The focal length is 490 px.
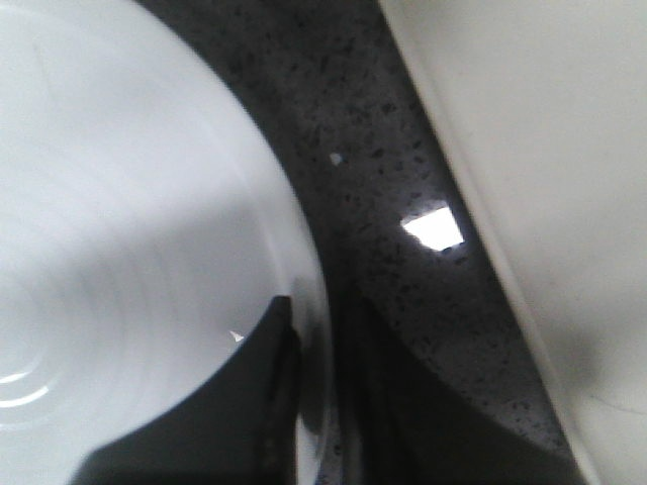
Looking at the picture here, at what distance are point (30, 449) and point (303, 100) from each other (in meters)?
0.124

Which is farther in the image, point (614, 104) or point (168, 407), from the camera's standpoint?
point (168, 407)

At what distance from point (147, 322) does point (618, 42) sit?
132mm

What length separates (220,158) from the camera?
12.4cm

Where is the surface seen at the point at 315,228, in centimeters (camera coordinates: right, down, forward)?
(-0.2, 0.2, 12.5)

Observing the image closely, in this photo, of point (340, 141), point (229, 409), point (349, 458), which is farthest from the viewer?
point (340, 141)

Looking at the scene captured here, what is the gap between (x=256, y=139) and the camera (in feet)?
0.402

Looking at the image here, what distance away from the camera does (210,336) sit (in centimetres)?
13.1

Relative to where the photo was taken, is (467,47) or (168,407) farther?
(168,407)

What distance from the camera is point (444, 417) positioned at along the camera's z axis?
73mm

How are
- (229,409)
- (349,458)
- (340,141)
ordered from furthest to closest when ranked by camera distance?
(340,141) → (349,458) → (229,409)

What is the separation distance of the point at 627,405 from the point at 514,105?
0.079 m

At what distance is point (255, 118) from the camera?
0.399ft

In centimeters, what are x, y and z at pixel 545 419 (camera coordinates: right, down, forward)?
(5.6, 5.0, 12.6)

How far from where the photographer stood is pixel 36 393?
0.452ft

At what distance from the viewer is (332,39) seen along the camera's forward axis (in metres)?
0.118

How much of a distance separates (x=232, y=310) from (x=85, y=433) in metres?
0.056

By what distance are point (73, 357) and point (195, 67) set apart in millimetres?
84

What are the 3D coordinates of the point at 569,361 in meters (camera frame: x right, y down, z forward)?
(0.060, 0.035, 0.123)

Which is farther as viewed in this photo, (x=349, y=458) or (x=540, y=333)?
(x=540, y=333)

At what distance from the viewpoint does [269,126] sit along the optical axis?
0.399ft

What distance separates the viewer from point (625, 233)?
0.118m

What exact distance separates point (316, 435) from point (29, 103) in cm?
11.2
